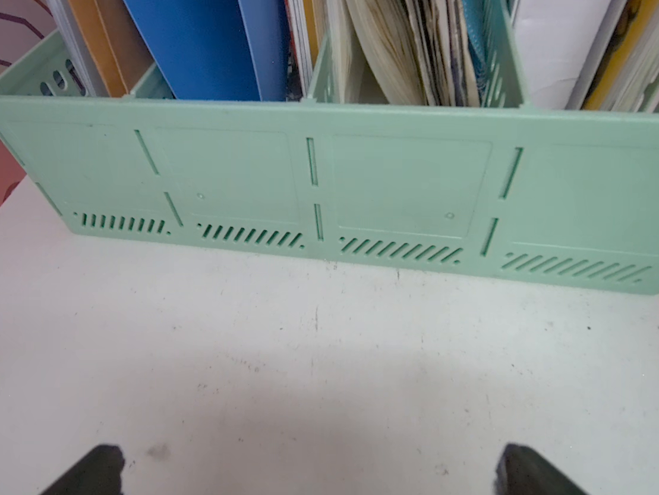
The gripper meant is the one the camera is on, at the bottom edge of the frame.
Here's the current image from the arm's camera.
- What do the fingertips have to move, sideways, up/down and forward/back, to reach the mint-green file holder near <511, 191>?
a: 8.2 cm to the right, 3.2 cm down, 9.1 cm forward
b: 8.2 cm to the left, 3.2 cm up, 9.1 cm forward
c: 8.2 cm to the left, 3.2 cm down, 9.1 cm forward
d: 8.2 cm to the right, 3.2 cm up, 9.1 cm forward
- d: 8.2 cm to the right, 3.2 cm up, 9.1 cm forward
